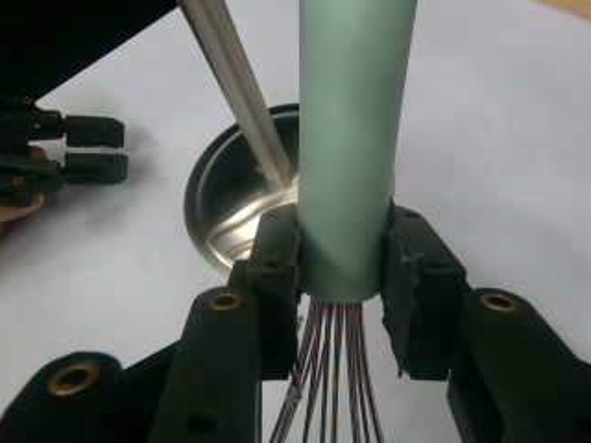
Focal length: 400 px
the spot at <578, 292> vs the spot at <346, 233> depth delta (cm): 12
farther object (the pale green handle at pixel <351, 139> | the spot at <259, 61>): spot at <259, 61>
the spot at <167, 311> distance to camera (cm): 26
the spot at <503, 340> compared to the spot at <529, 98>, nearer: spot at <503, 340>
